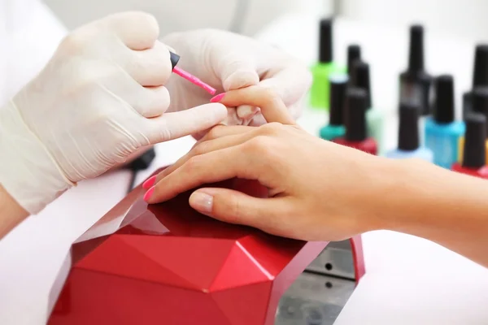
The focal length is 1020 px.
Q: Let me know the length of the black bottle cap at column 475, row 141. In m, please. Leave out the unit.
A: 0.043
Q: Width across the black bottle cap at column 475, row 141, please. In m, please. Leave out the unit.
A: 0.015
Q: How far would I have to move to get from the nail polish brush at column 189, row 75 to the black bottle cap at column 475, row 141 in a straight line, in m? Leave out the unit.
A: 0.258
